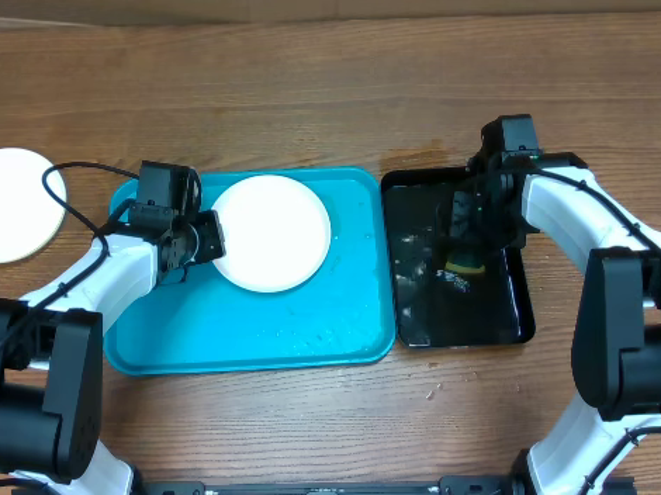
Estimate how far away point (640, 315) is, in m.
0.478
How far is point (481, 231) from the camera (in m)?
0.828
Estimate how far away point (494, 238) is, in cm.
83.2
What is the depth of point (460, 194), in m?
0.858
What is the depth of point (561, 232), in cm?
60.0
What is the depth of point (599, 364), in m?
0.492
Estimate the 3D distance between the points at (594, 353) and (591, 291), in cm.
4.8
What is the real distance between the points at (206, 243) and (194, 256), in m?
0.022
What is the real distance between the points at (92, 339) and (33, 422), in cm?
7.2
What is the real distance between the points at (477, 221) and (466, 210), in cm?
3.3
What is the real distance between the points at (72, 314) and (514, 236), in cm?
59.9
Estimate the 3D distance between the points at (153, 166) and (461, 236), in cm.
40.8
